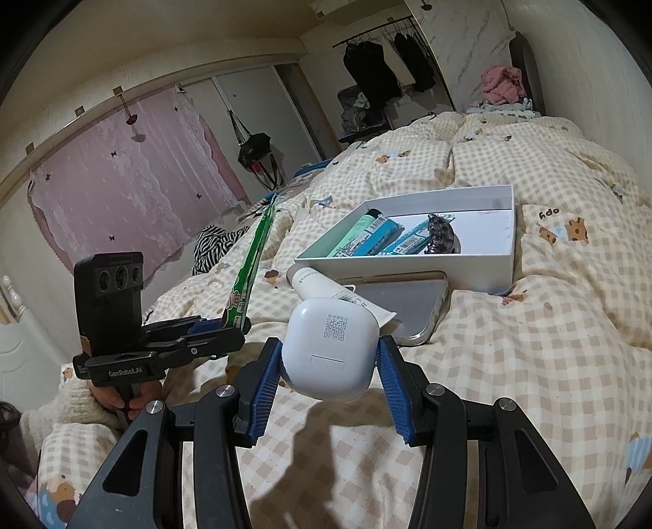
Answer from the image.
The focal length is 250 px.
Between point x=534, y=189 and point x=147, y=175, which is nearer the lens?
Point x=534, y=189.

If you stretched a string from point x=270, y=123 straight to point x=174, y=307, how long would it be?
2.22m.

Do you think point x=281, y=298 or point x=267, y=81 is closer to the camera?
Point x=281, y=298.

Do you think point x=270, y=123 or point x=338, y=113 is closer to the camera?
Point x=270, y=123.

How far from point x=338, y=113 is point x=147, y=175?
2.18m.

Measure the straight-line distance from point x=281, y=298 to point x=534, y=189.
0.37m.

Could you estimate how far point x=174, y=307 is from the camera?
0.42m.

